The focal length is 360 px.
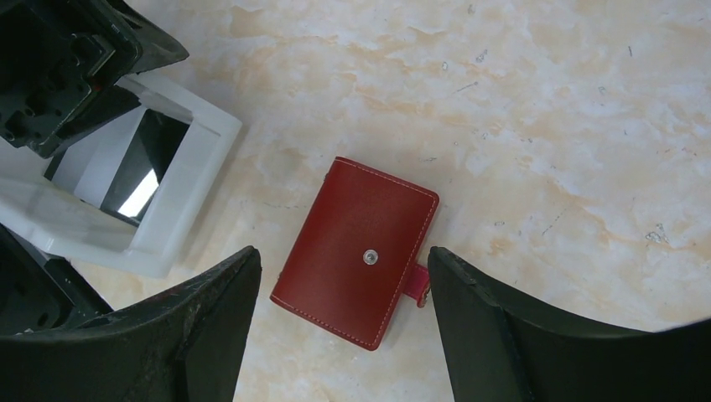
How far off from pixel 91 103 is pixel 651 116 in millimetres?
317

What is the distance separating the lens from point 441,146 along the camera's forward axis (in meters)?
0.245

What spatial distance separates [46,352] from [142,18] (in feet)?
0.786

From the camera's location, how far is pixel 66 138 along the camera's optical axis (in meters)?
0.203

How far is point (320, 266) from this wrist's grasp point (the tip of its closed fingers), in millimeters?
85

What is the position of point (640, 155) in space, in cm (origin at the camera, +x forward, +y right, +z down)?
(21.9, 17.4, -2.9)

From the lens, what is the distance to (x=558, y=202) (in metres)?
0.224

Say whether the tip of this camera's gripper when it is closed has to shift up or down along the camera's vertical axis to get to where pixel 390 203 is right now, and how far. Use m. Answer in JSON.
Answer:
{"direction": "up", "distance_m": 0.020}

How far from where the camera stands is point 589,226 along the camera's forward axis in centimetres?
21.8

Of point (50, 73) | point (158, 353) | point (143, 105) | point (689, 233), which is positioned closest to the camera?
point (158, 353)

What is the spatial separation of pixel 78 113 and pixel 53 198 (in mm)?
131

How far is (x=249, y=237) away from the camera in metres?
0.263

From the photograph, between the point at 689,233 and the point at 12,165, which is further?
the point at 12,165

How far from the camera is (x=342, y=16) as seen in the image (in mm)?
278

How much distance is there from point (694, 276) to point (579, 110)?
116mm

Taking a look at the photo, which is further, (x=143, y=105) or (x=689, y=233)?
(x=143, y=105)

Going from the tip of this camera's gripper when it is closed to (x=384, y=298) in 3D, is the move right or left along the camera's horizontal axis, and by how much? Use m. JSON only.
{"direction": "right", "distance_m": 0.021}

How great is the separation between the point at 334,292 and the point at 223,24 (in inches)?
9.40

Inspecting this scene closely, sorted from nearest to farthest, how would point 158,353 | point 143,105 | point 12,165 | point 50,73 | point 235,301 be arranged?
point 158,353
point 235,301
point 50,73
point 143,105
point 12,165

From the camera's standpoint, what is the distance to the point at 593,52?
0.235 m

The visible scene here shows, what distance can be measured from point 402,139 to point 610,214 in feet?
0.447

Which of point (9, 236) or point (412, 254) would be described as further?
point (9, 236)

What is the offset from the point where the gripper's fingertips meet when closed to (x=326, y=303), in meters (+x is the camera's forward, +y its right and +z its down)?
(0.076, -0.014, 0.042)

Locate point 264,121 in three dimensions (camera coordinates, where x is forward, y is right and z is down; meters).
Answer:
(0.277, -0.070, -0.062)

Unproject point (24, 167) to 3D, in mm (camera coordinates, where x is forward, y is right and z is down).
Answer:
(302, -279, -31)

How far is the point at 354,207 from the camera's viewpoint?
0.231 metres

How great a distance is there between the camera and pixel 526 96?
239 millimetres
